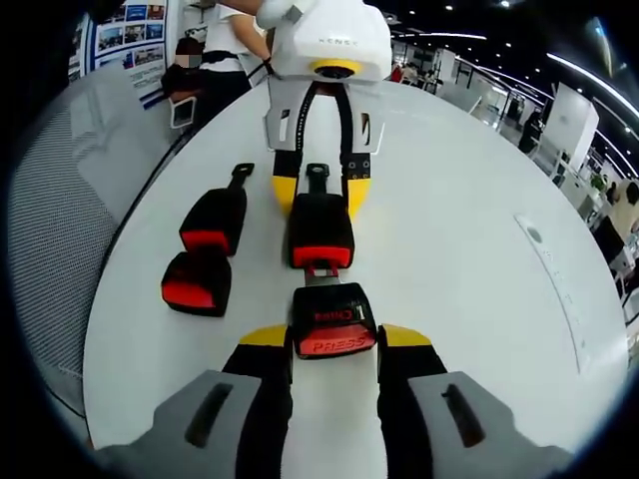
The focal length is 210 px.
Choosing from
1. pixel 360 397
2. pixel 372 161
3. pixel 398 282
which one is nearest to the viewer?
pixel 360 397

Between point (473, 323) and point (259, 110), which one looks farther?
point (259, 110)

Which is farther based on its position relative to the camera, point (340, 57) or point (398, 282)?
point (398, 282)

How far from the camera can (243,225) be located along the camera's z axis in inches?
7.37

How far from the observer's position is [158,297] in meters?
0.133

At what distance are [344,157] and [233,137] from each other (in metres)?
0.283

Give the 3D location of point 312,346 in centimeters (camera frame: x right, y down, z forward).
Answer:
(-0.9, 6.4, 11.0)

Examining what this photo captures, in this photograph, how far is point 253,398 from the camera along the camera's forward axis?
0.050 metres

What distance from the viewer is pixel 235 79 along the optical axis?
775mm

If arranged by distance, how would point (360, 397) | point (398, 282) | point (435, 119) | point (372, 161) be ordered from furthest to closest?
point (435, 119), point (372, 161), point (398, 282), point (360, 397)

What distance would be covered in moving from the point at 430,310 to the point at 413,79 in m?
5.270

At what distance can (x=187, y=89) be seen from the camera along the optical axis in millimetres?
1013

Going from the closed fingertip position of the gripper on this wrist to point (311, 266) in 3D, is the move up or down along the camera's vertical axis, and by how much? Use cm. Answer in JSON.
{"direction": "up", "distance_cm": 3.8}

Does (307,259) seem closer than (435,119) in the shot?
Yes

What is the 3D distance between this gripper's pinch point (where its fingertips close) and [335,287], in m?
0.030

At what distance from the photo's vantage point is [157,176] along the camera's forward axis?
0.833 feet

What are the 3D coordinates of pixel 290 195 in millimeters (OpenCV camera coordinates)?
(-31, -35, 174)

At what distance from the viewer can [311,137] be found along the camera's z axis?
1.114 ft

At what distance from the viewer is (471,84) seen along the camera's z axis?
321.6 cm

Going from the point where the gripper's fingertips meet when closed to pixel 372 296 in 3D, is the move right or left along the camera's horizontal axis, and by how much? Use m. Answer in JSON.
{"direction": "right", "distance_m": 0.032}

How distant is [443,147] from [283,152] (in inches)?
15.44

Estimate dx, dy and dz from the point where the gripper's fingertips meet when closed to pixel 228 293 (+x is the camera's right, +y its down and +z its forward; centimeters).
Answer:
(-7.7, -1.9, 1.5)

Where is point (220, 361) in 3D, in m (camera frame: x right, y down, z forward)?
(-0.073, 0.086, 0.112)

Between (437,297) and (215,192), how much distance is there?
228 millimetres

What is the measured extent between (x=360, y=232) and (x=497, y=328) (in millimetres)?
170

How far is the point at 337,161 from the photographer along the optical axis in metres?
0.286

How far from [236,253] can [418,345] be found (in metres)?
0.156
